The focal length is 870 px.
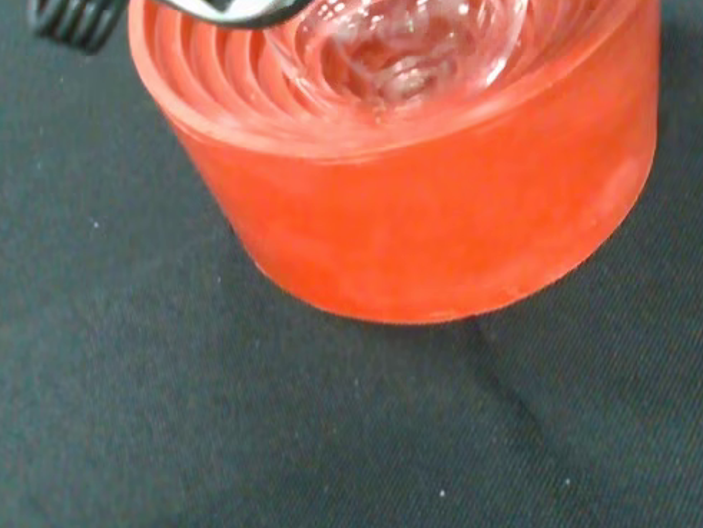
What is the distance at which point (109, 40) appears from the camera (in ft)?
0.797

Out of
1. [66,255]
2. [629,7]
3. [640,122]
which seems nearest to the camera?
[629,7]

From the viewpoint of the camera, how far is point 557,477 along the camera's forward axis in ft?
0.474

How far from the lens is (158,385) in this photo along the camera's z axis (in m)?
0.175

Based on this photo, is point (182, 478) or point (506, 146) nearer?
point (506, 146)

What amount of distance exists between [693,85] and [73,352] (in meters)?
0.141

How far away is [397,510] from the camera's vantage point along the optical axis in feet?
0.485

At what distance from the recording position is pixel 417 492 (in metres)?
0.149

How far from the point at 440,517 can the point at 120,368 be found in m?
0.073

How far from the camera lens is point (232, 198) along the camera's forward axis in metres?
0.155

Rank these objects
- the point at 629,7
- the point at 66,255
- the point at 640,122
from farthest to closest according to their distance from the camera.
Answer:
the point at 66,255, the point at 640,122, the point at 629,7

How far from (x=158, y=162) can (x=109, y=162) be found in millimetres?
13

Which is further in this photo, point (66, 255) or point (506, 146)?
point (66, 255)

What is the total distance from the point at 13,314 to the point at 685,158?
0.478 ft

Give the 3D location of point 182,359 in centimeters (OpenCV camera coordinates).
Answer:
(-3.4, 1.9, 17.7)

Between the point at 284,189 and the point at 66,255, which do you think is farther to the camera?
the point at 66,255

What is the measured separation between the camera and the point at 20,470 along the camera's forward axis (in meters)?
0.172

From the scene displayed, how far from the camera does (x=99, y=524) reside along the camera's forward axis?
16.1 centimetres

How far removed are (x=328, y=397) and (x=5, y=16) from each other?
0.171 metres

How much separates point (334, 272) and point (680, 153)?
0.244 ft

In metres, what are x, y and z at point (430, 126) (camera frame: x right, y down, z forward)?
(0.012, -0.020, 0.128)

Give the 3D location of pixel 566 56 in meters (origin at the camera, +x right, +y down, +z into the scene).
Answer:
(0.032, -0.031, 0.129)

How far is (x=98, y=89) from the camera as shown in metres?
0.233
